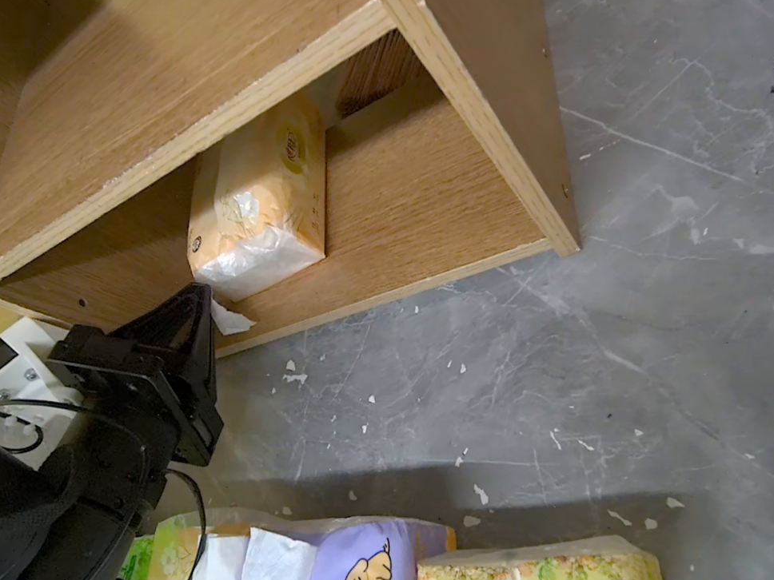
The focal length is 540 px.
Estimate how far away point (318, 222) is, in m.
0.36
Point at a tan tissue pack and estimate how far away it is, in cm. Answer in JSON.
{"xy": [261, 180], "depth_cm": 34.0}
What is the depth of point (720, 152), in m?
0.26
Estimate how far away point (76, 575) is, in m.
0.25
